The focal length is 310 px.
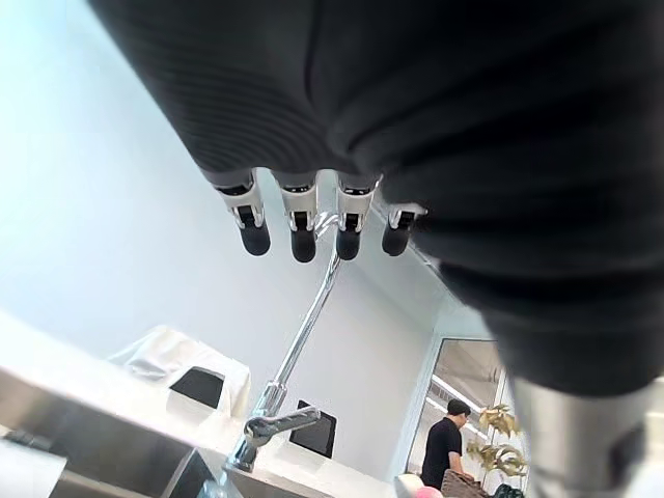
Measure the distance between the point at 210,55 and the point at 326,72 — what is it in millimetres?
21

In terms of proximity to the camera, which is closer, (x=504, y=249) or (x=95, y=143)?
(x=504, y=249)

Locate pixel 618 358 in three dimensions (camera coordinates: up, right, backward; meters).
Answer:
(-0.021, 0.059, -0.066)

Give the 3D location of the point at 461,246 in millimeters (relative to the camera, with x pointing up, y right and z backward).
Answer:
(2, 25, -65)

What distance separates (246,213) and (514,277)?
0.12m

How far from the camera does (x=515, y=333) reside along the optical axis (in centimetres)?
7.0

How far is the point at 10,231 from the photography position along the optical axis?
3.809ft

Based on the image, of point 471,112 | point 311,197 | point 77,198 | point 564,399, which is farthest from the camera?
point 77,198

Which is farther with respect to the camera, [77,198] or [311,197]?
[77,198]

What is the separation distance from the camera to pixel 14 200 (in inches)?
46.30

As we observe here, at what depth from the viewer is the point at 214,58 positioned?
2.22 inches

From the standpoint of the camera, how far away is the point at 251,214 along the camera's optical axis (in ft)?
0.51

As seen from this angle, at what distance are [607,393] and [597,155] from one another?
0.06 meters

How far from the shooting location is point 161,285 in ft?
4.66

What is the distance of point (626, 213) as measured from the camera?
0.05m

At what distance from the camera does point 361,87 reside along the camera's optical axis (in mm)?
53

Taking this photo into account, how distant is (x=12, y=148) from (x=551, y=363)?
5.794 ft

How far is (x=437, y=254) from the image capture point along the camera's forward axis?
0.235ft

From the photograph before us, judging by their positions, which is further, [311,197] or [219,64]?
[311,197]

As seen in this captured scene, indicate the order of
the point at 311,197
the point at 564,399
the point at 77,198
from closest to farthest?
the point at 564,399 → the point at 311,197 → the point at 77,198

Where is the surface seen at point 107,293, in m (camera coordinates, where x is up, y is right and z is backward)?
(-0.144, -0.966, -1.304)

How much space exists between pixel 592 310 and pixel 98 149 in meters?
1.75
